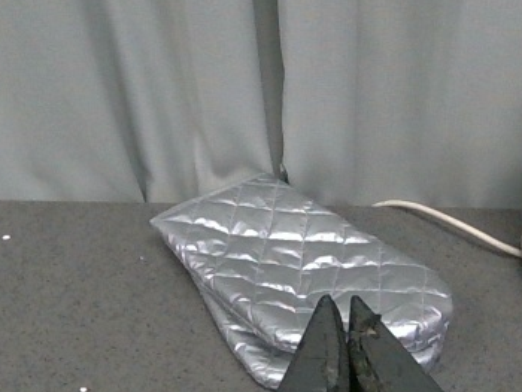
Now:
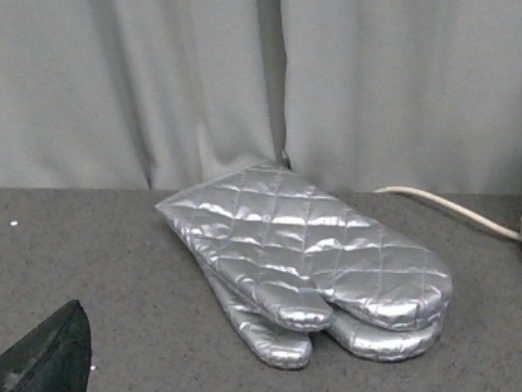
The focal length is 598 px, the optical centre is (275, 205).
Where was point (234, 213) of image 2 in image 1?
[230, 229]
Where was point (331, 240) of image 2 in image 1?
[329, 257]
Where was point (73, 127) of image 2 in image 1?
[67, 139]
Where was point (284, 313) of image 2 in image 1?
[280, 335]
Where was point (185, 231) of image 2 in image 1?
[180, 248]
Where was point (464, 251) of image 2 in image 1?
[464, 267]
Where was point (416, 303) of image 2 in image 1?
[416, 324]
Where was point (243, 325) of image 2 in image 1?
[239, 346]
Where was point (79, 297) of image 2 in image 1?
[71, 315]
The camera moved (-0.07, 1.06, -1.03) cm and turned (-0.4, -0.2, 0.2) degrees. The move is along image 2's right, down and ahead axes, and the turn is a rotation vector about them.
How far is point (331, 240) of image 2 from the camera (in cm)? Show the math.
Match in image 1: (329, 257)
Lens distortion: small
Corrected for the turn = (329, 257) rotated by (0.4, 0.2, -0.2) degrees = (331, 253)
Disparity in y = 253 - 240 = 13 px
Pixels from centre = 253 - 205 = 48 px
Depth = (focal length · move down - pixels from centre · move ahead) / disparity = (598 · 1.06 - 48 · (-1.03)) / 13 = (633.88 - (-49.44)) / 13 = 683.32 / 13 = 52.6 cm
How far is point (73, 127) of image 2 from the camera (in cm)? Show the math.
Match in image 1: (67, 139)
Lens distortion: small
Corrected for the turn = (67, 139) rotated by (0.4, 0.2, -0.2) degrees = (69, 136)
Disparity in y = 136 - 127 = 9 px, too small to triangulate
Depth ≈ 62.7 cm
